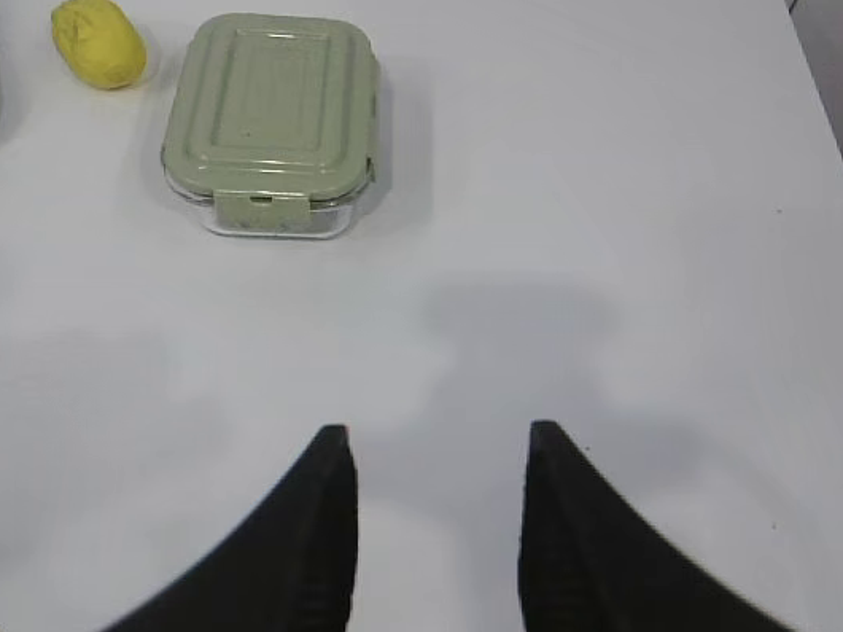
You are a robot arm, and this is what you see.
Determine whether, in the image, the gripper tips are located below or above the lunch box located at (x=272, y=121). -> below
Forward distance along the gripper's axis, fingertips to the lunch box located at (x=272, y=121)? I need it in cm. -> 31.1 centimetres
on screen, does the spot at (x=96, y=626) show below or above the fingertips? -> below
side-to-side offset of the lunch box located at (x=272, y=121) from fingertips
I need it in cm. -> left by 7.9 centimetres
